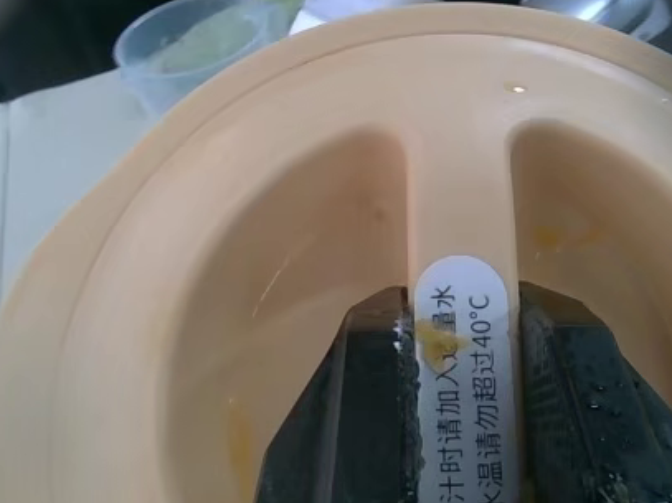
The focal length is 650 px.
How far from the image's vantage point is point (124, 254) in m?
0.105

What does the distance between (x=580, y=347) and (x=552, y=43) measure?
0.065 m

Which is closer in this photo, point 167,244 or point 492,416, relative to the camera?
point 492,416

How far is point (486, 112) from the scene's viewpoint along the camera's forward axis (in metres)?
0.107

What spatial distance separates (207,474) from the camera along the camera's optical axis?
97mm

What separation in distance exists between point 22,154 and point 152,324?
47.8 centimetres

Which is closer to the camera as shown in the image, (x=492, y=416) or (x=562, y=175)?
(x=492, y=416)

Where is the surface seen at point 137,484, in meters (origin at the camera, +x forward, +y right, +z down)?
(0.093, -0.028, 0.033)

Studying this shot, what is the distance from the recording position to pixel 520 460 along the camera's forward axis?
77mm

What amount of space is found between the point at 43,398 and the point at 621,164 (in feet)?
0.318

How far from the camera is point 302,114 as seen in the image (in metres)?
0.112

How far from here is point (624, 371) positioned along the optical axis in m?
0.069

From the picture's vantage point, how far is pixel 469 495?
76mm

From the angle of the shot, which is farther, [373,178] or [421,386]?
[373,178]

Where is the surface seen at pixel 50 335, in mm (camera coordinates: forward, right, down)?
(102, -43, 13)

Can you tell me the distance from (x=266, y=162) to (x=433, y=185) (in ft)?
0.094

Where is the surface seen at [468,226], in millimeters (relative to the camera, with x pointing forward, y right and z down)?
(93, 19, -4)

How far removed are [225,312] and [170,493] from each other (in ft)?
0.095

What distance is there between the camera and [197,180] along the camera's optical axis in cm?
10.9

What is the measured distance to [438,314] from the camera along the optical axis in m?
0.086

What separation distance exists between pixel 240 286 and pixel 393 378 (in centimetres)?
4.5
